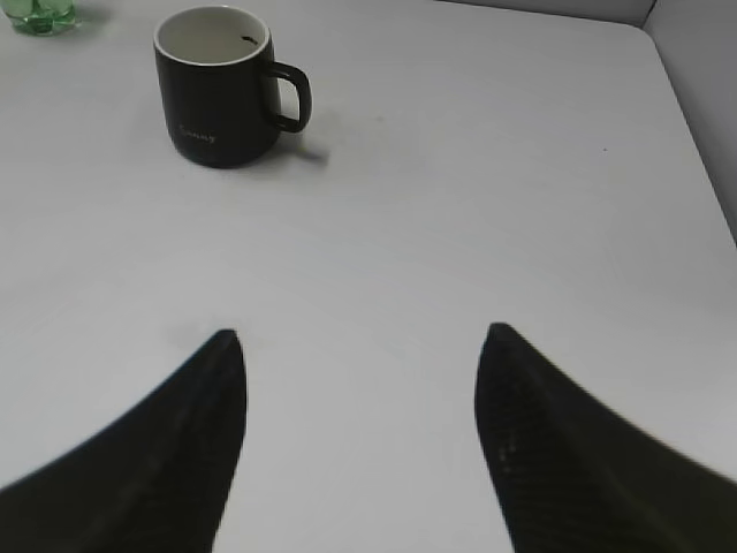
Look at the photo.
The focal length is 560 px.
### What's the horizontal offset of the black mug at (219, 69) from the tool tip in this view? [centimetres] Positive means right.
-9.1

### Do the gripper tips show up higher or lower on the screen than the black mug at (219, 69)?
lower

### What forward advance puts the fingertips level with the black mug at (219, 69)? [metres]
0.295

